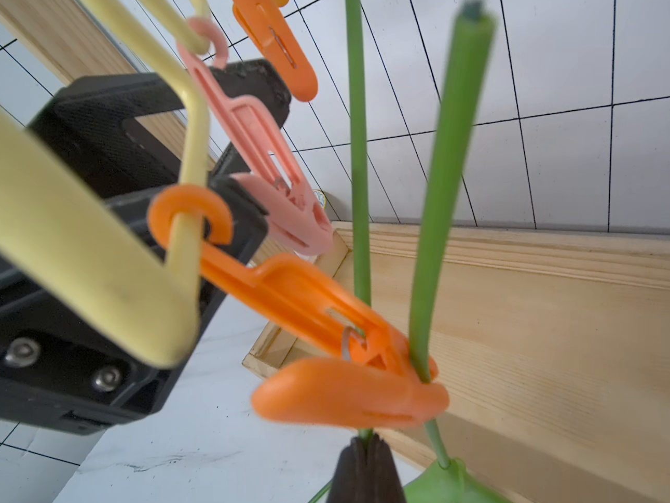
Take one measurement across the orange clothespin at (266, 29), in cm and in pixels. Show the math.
Real size ≈ 1.3 cm
Edges: (251, 39), (285, 19)
Size in the image = √((285 - 251)² + (39 - 19)²) = 39 px
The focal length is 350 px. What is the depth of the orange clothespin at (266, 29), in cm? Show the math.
Depth = focal length × real size / size in the image = 350 × 1.3 / 39 = 11.7 cm
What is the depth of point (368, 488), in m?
0.07
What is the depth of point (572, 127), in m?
0.34
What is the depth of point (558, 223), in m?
0.43
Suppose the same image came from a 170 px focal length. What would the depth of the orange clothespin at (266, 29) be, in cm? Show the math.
Depth = focal length × real size / size in the image = 170 × 1.3 / 39 = 5.7 cm
